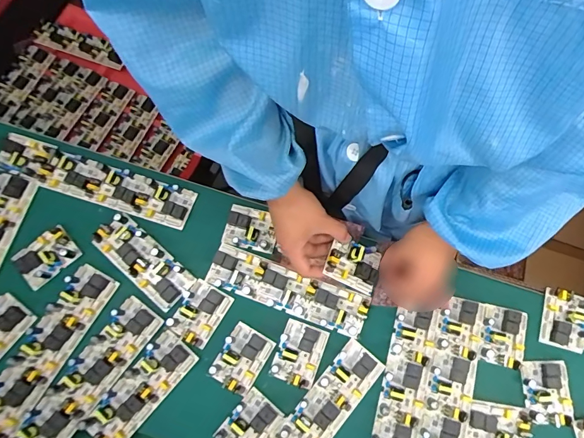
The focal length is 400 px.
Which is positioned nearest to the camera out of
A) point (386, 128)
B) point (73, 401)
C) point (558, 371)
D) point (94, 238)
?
point (386, 128)

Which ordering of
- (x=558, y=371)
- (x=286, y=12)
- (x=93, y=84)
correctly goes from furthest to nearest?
(x=93, y=84), (x=558, y=371), (x=286, y=12)

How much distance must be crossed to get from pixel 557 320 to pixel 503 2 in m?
0.50

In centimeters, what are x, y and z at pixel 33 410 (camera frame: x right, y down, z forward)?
(-34.6, 26.0, 59.6)

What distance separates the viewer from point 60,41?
114.4cm

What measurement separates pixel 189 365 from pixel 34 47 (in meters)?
1.03

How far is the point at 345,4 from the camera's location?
0.25 metres

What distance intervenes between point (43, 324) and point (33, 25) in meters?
0.97

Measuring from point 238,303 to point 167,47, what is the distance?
35.9cm

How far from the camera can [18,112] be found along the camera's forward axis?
111.9 cm

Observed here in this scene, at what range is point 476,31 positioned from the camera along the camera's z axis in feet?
0.77

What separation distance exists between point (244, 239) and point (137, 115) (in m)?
0.57

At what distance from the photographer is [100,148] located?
1.04 m

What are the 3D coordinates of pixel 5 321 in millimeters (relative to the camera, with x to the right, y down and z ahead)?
(-400, 146, 628)

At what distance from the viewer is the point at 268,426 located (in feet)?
1.79

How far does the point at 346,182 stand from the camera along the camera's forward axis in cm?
45.7

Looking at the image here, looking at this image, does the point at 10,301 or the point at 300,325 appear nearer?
the point at 300,325

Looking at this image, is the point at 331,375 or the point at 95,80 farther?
the point at 95,80

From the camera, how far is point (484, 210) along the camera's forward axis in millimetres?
415

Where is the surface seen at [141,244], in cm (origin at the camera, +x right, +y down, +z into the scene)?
(-22.4, 3.9, 64.0)

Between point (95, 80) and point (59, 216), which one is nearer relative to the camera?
point (59, 216)

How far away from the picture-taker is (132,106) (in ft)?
3.37

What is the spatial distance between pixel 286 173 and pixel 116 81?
2.737 feet
